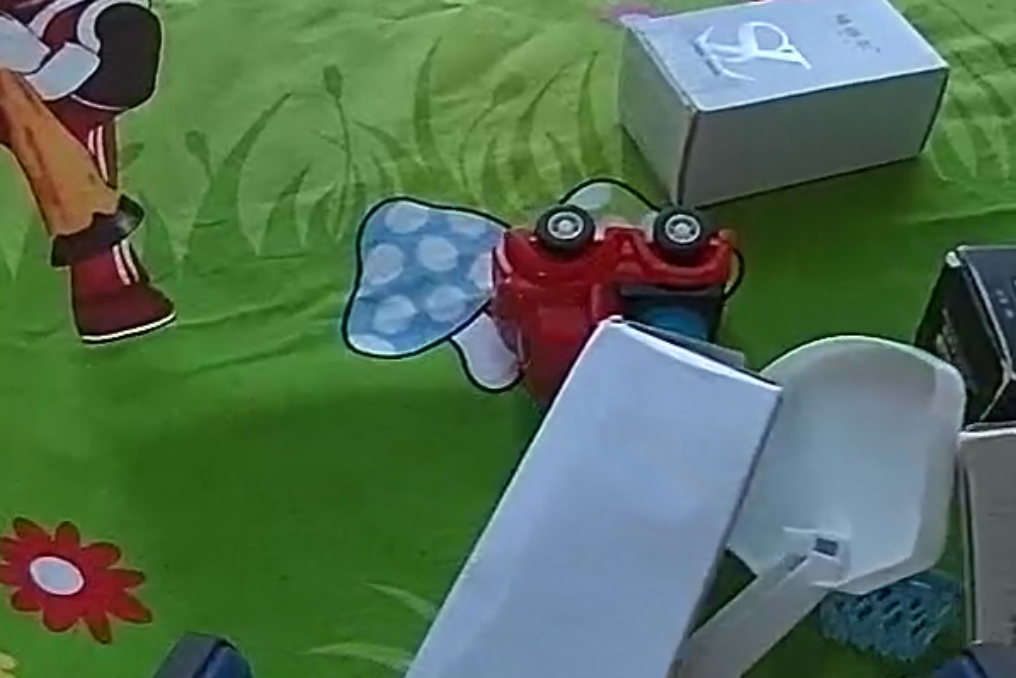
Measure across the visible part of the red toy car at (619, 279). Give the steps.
True size ≈ 5.6 cm
Edges: (498, 325), (731, 238)
Size in pixels = √((731 - 498)² + (325 - 238)²) = 249 px
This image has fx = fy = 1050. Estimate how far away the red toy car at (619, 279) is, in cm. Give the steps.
Depth = focal length · true size / size in pixels = 1050 · 5.6 / 249 = 23.6 cm
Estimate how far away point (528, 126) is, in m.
0.300
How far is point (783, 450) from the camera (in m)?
0.215
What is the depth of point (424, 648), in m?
0.144
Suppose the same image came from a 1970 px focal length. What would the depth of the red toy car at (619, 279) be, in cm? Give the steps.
Depth = focal length · true size / size in pixels = 1970 · 5.6 / 249 = 44.3 cm
